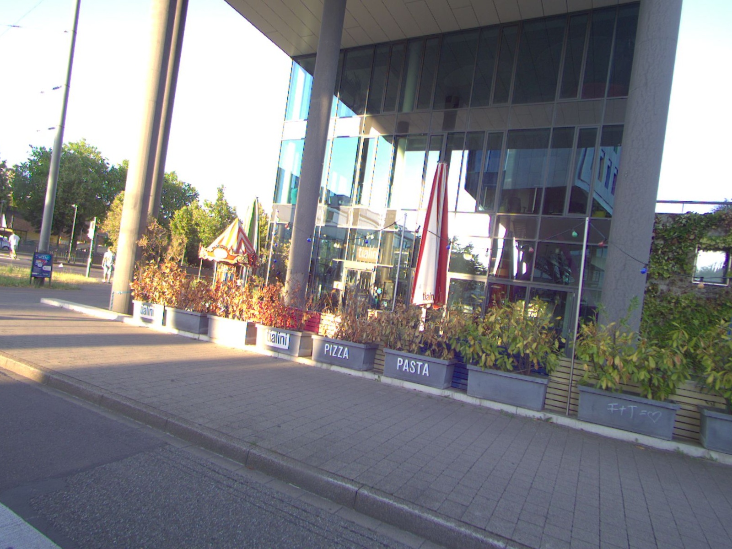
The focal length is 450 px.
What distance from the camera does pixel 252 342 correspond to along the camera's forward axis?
8.38 m

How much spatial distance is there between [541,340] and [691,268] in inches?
559

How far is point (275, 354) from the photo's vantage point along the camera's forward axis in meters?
7.91

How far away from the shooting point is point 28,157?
6281 cm

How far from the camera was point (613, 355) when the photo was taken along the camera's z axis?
5707mm

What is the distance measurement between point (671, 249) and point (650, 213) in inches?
460

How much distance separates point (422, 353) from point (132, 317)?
7092mm

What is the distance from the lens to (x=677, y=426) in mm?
5505

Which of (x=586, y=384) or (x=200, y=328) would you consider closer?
(x=586, y=384)

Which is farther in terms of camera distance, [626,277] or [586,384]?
[626,277]

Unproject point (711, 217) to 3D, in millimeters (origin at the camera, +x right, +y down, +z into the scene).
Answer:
(12169, -1905, 16696)

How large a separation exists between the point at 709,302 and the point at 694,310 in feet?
1.60

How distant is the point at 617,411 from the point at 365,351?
3424 millimetres

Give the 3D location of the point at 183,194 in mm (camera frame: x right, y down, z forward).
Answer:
(-30495, -12879, 74073)

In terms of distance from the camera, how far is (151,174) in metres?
11.4

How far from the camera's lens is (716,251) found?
665 inches

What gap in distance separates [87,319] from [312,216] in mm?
5813

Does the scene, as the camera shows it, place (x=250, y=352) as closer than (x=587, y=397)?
No

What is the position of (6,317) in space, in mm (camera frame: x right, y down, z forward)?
(-7078, 804, 8486)

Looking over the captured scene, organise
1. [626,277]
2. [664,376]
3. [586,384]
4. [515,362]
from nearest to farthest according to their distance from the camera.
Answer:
[664,376], [586,384], [515,362], [626,277]

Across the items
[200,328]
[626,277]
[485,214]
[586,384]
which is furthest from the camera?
[485,214]

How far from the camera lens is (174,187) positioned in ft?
237

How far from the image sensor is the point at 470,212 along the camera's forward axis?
1538 cm
